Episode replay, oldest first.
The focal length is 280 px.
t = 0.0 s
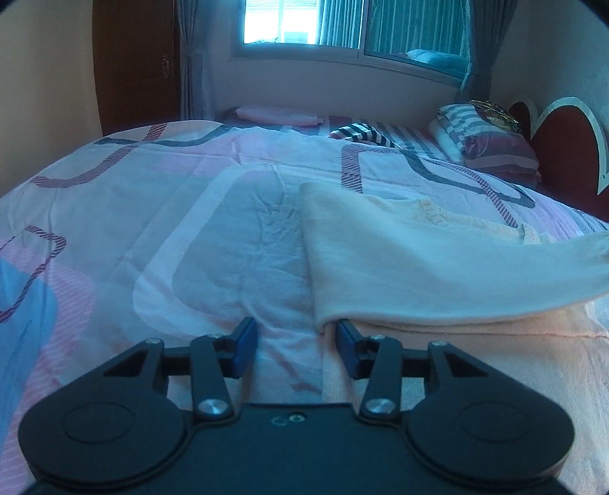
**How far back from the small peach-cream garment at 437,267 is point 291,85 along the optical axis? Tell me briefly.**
by 140.8 cm

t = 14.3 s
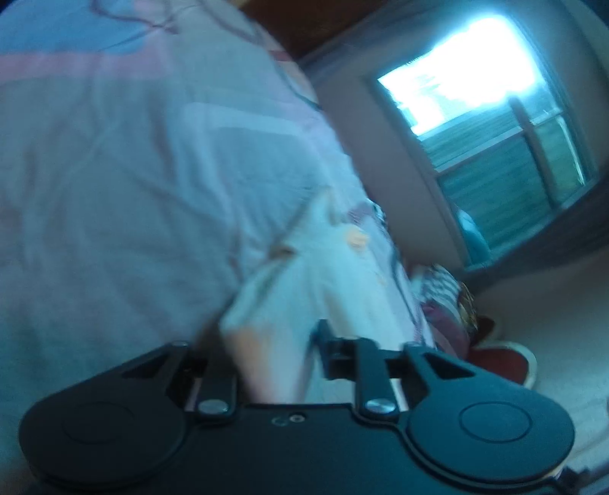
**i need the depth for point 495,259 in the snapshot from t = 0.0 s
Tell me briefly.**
Estimated at 21.8 cm.

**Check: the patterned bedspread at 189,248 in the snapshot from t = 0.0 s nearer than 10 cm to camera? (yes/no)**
No.

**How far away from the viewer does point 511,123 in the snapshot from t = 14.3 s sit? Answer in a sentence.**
Point 511,123 in the snapshot from t = 14.3 s sits about 144.5 cm away.

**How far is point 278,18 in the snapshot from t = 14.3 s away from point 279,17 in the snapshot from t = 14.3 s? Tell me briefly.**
Looks like 0.9 cm.

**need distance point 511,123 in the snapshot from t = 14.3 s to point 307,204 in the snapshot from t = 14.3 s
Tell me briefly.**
About 216.6 cm, straight-line.

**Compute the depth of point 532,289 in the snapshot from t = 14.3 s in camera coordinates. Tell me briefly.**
It's 162.8 cm away.

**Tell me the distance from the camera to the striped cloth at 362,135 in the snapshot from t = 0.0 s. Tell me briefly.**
About 83.1 cm from the camera.

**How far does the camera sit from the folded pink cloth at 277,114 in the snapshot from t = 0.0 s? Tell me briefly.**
Close to 150.9 cm.

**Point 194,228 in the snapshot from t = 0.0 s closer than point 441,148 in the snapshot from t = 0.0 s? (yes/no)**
Yes.

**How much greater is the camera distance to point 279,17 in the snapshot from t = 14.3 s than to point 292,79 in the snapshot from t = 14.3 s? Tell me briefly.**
About 116.4 cm further away.

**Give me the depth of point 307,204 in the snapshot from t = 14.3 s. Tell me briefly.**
Roughly 25.6 cm from the viewpoint.

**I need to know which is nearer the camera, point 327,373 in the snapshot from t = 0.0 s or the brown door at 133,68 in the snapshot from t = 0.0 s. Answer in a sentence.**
Point 327,373 in the snapshot from t = 0.0 s is in front.

